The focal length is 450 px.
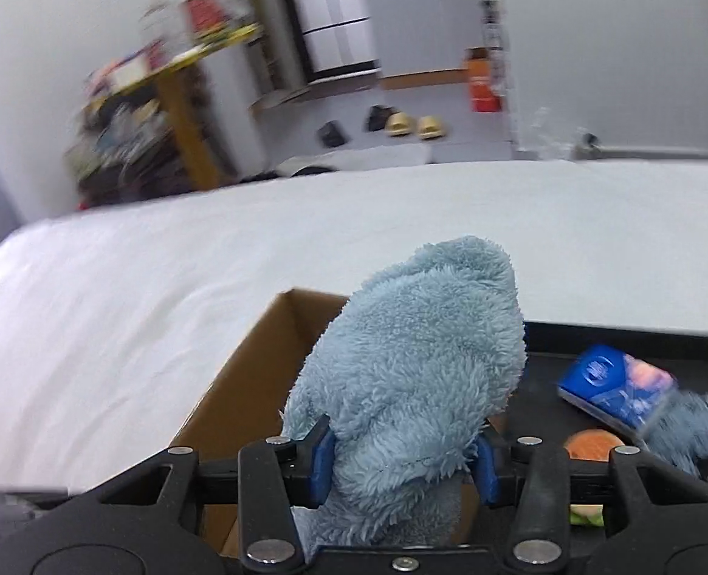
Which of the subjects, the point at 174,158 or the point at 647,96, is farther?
the point at 174,158

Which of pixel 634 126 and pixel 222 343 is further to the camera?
pixel 634 126

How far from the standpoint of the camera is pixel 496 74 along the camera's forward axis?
1.89 m

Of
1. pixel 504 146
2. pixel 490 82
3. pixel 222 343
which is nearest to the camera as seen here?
pixel 222 343

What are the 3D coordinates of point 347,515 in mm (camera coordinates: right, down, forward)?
(-3, 58, 105)

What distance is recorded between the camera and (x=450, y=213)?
21.73 inches

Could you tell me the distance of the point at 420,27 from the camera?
236.2cm

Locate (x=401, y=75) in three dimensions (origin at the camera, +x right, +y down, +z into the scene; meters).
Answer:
(0.268, -1.344, 2.626)

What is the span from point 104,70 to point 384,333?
1.30 meters

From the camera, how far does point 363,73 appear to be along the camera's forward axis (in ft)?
10.08

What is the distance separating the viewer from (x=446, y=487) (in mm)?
110

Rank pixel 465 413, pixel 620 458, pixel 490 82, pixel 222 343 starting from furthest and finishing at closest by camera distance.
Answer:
pixel 490 82
pixel 222 343
pixel 465 413
pixel 620 458

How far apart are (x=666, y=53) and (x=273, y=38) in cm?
271.2

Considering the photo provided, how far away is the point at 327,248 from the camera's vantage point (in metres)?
0.56

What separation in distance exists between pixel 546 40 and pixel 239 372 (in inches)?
59.00

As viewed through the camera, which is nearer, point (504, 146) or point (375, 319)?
point (375, 319)

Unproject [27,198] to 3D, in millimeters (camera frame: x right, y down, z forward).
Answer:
(-1278, -357, 1391)

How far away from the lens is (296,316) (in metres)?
0.32

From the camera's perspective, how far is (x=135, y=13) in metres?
1.44

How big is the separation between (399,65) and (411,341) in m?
2.85

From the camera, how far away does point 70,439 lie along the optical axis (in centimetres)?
41.3

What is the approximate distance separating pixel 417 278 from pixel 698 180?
59.3cm

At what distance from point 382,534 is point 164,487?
5.9cm
